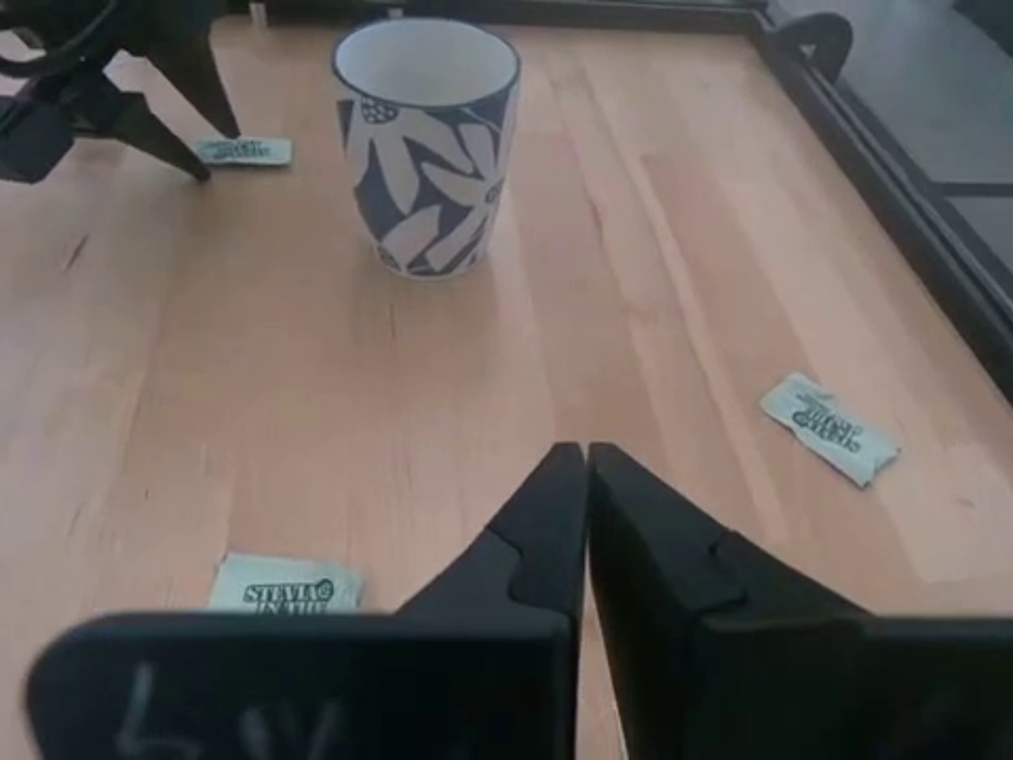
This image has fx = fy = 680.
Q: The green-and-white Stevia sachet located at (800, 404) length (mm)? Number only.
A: 61
